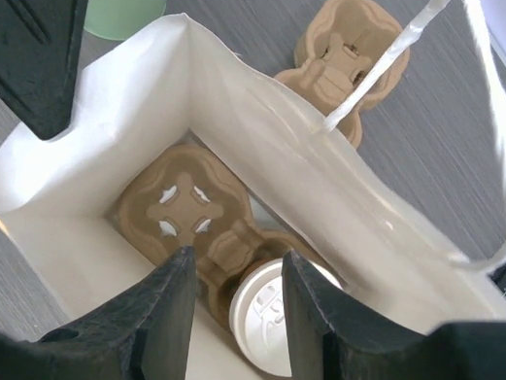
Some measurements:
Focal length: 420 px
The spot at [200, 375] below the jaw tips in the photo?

Yes.

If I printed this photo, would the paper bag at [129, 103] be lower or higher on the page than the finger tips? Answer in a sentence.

The paper bag at [129, 103] is higher in the photo.

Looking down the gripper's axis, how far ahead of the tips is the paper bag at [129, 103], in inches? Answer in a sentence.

The approach depth from the fingertips to the paper bag at [129, 103] is about 2.9 inches.

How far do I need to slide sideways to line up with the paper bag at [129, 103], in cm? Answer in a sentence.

The sideways correction needed to align the end effector with the paper bag at [129, 103] is 4.8 centimetres left.

